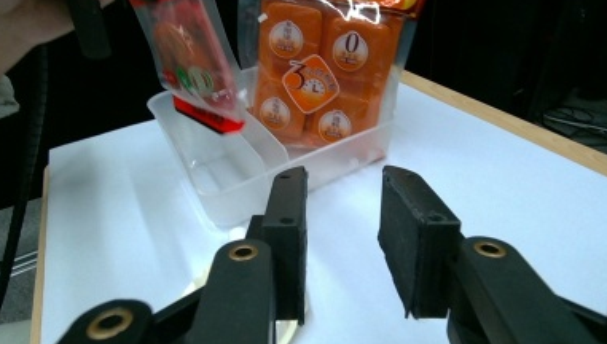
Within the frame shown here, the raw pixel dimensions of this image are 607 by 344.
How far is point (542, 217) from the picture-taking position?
30.5 cm

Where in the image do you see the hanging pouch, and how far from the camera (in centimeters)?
[188,59], 22.2 centimeters

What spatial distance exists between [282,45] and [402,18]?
122mm

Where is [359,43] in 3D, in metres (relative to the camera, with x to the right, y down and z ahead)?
(0.056, -0.128, 0.343)

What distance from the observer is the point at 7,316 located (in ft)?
3.510

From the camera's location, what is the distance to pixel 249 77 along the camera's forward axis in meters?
0.392

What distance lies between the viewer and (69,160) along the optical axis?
44.7cm

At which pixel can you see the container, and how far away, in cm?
(215, 182), 38.7 cm

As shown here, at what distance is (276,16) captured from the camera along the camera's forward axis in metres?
0.353

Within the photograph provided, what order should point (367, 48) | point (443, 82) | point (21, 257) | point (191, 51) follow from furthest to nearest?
1. point (443, 82)
2. point (21, 257)
3. point (367, 48)
4. point (191, 51)

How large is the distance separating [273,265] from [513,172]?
0.368 metres

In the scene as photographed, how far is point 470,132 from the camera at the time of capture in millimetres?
423

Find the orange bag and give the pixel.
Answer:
(328, 67)

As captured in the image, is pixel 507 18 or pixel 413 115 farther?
pixel 507 18

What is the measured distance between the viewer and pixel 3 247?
129.0 cm

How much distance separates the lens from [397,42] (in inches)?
13.42

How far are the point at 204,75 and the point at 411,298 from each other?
0.609ft

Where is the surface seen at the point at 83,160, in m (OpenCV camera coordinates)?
(-0.278, -0.015, 0.444)

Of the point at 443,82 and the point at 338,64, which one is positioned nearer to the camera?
the point at 338,64

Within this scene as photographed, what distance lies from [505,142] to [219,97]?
34.7cm
